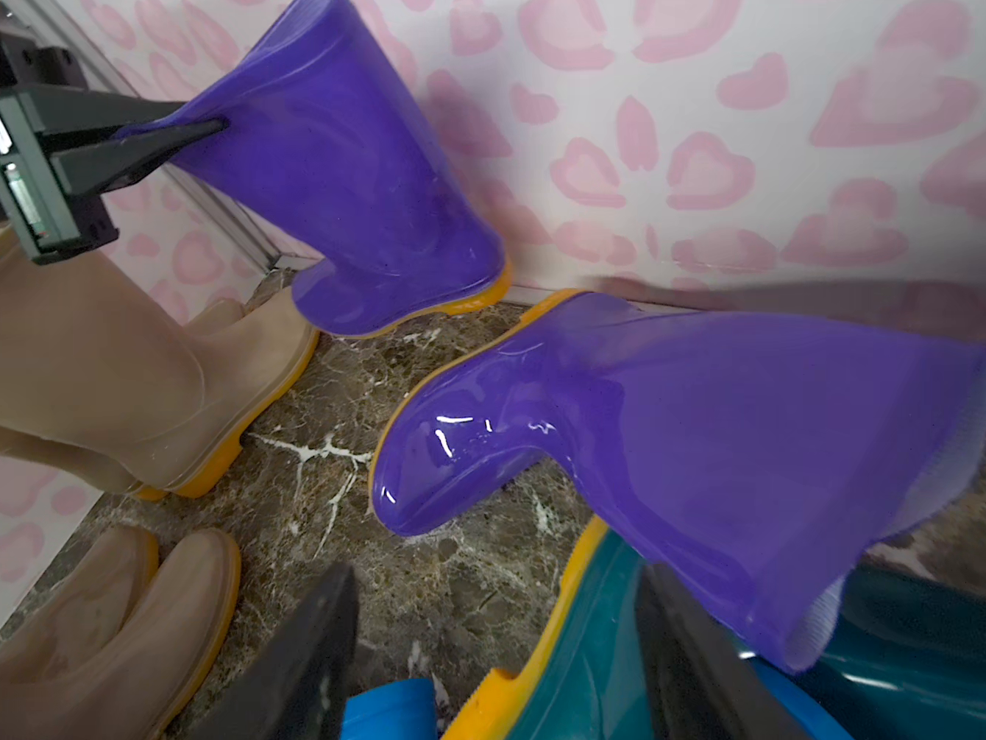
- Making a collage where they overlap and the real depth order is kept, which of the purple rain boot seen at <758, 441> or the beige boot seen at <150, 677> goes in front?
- the purple rain boot
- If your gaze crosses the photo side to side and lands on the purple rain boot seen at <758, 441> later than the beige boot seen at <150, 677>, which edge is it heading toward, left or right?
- right
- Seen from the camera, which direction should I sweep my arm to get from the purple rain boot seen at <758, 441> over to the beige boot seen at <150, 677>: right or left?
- left
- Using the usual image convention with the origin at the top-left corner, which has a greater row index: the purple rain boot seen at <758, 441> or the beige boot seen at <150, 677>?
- the beige boot
